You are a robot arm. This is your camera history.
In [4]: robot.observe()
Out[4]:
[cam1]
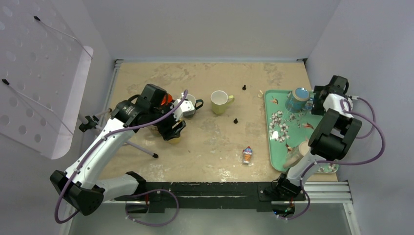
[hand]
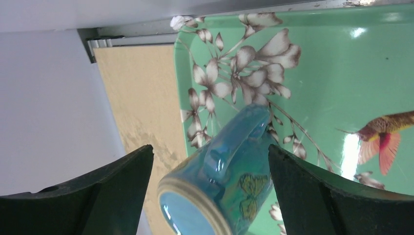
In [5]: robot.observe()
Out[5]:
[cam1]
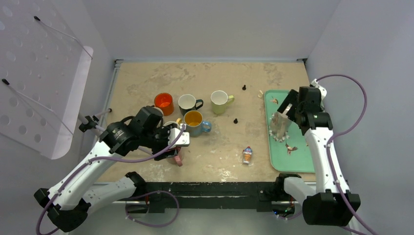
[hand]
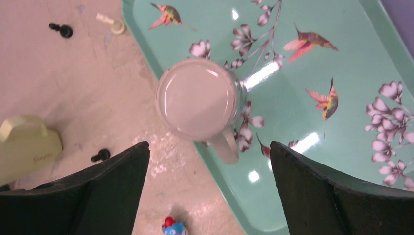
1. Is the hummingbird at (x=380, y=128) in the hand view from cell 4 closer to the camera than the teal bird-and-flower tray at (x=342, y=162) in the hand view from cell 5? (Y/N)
Y
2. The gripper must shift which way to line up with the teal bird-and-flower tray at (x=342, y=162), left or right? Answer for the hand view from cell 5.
right
